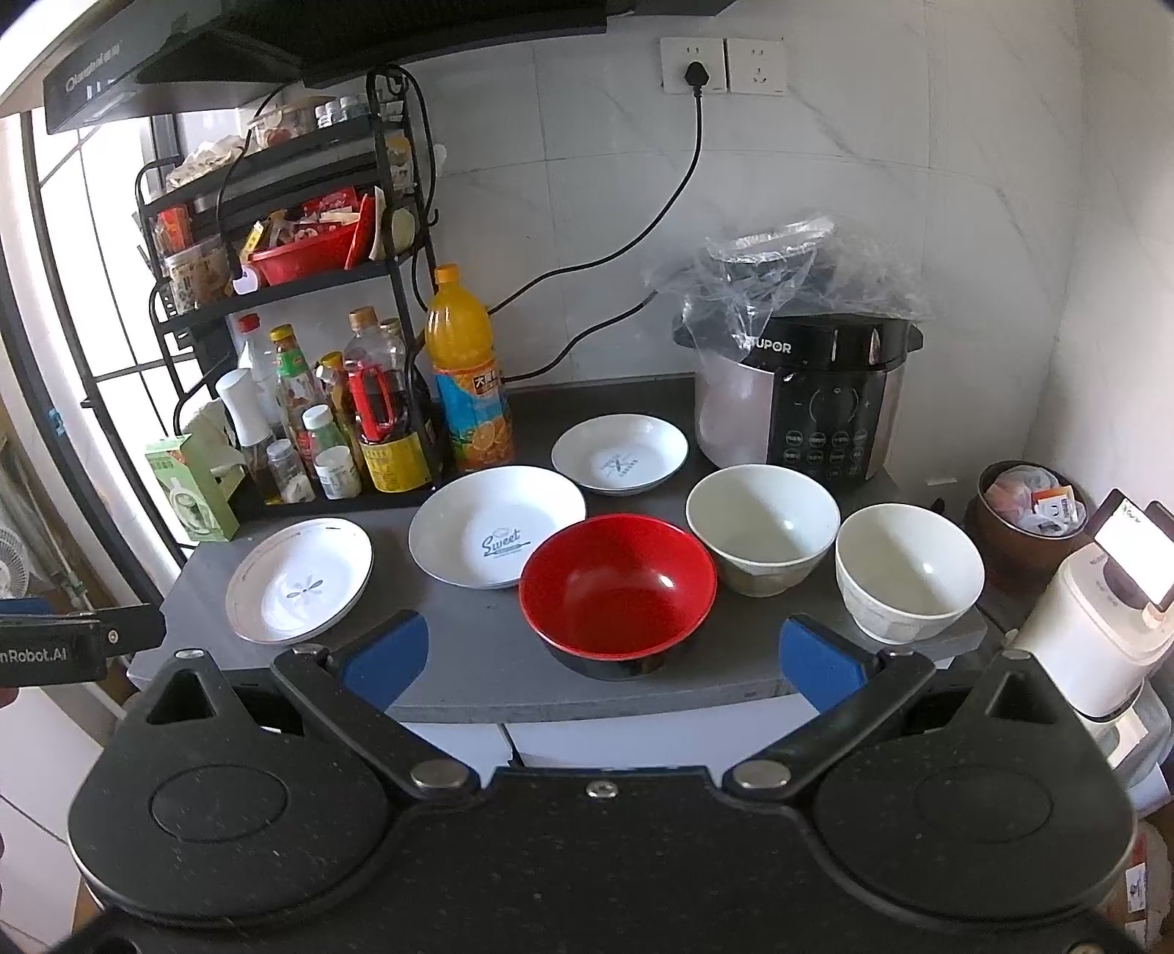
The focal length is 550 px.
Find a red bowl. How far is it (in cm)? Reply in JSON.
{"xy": [618, 584], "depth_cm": 53.4}
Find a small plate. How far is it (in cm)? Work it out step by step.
Pixel: (621, 453)
Endpoints: (551, 454), (687, 454)
Apparent size = 687 - 551 = 136 px
Actual size ≈ 18.1 cm
Distance = focal length * actual size / apparent size = 550 * 18.1 / 136 = 73.2 cm
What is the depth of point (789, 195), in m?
0.673
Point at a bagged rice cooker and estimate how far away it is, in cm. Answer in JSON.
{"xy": [815, 382], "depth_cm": 52.1}
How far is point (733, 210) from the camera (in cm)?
69.0
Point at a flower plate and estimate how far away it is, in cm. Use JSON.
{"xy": [299, 580], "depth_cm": 59.3}
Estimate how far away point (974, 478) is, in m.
1.010
